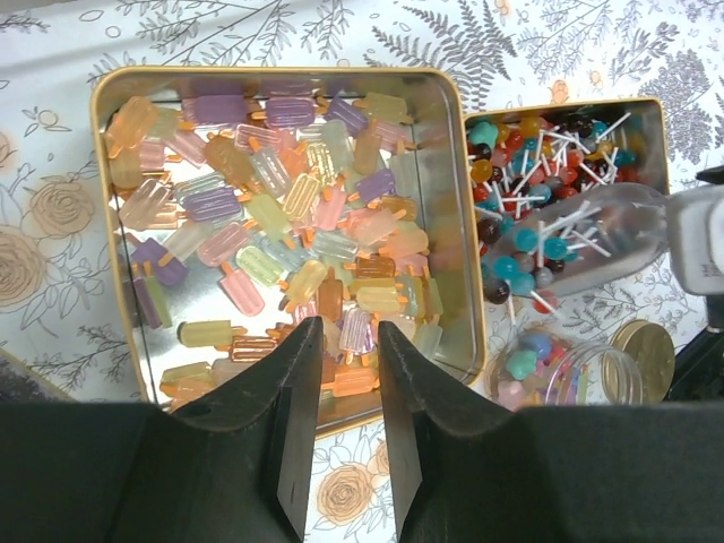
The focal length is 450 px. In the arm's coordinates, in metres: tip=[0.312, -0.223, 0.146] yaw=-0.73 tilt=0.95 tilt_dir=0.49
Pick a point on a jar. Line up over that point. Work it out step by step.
Jar: at (546, 368)
Going straight down, the gripper lands at: (263, 304)
Offset right in the image ≈ 0.202 m
Offset up in the image ≈ -0.052 m
Image right, in the arm's axes = (cos(yaw), sin(yaw)) = (cos(-0.73), sin(-0.73)) = (0.745, -0.667)
Image up, in the arm's axes = (-sin(yaw), cos(yaw)) = (0.667, 0.745)
Move = offset right × image right + offset up × image up = 0.202 × (0.745, -0.667) + (-0.052) × (0.667, 0.745) = (0.116, -0.173) m
New position = tip + move = (0.312, -0.223) + (0.116, -0.173) = (0.428, -0.396) m
Distance to move = √(0.116² + (-0.173)²) = 0.208 m
Lined up before moving (within 0.02 m)? 0.208 ≥ 0.02, so no
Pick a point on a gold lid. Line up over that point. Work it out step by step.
Gold lid: at (645, 339)
Going straight down, the gripper lands at: (263, 304)
Offset right in the image ≈ 0.341 m
Offset up in the image ≈ -0.042 m
Image right, in the arm's axes = (cos(yaw), sin(yaw)) = (cos(-0.73), sin(-0.73)) = (0.745, -0.667)
Image up, in the arm's axes = (-sin(yaw), cos(yaw)) = (0.667, 0.745)
Move = offset right × image right + offset up × image up = 0.341 × (0.745, -0.667) + (-0.042) × (0.667, 0.745) = (0.226, -0.259) m
New position = tip + move = (0.312, -0.223) + (0.226, -0.259) = (0.538, -0.482) m
Distance to move = √(0.226² + (-0.259)²) = 0.344 m
Lined up before moving (within 0.02 m)? 0.344 ≥ 0.02, so no
